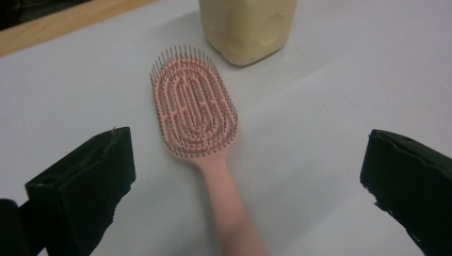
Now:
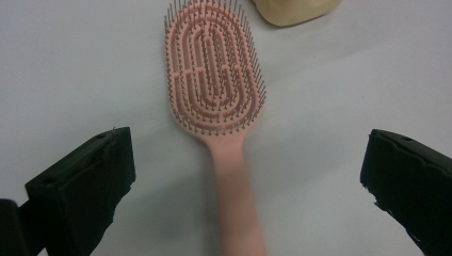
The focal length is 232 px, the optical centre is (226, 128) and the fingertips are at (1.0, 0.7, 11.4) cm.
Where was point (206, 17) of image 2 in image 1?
[182, 69]
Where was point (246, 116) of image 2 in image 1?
[226, 137]
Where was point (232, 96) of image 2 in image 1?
[212, 124]
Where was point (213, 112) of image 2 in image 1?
[198, 139]
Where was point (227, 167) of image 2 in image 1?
[215, 178]
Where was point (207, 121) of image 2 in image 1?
[194, 146]
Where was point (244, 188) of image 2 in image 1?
[232, 193]
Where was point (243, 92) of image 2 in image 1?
[221, 119]
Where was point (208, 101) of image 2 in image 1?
[193, 132]
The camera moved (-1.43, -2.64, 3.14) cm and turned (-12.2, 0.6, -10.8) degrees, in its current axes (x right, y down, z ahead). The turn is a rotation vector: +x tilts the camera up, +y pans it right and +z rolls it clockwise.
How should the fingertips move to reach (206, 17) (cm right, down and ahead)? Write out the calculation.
In image 1: (182, 69)
Lens distortion: small, but the shift is too small to rely on once the turn is undone
Depth by eye ≈ 19.0 cm
Right of the camera = (x - centre x) × depth / focal length = (206 - 226) × 19.0 / 232 = -1.6 cm
Down from the camera = (y - centre y) × depth / focal length = (17 - 128) × 19.0 / 232 = -9.1 cm
Offset = (right, down, depth) - fingertips = (-1.6, -9.1, 19.0) - (1.0, 0.7, 11.4) = (-2.6, -9.8, 7.6) cm
If I closed now, would that point be between the fingertips? no
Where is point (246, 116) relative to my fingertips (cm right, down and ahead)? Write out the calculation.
In image 1: (226, 137)
Lens distortion: small
Without the rotation = (226, 137) rotated by (12.2, -0.6, 10.8) degrees = (227, 87)
Parallax in y = 87 - 116 = -29 px
Pixels from centre = 87 - 128 = -41 px
Depth = (focal length × move down - pixels from centre × move ahead) / parallax = (232 × (-2.64) - (-41) × 3.14) / (-29) = (-612.48 - (-128.74)) / (-29) = -483.74 / (-29) = 16.7 cm
Right of the camera = (x - centre x) × depth / focal length = (246 - 226) × 16.7 / 232 = 1.4 cm
Down from the camera = (y - centre y) × depth / focal length = (116 - 128) × 16.7 / 232 = -0.9 cm
Offset = (right, down, depth) - fingertips = (1.4, -0.9, 16.7) - (1.0, 0.7, 11.4) = (0.4, -1.6, 5.3) cm
If I closed now, would that point be between the fingertips? no
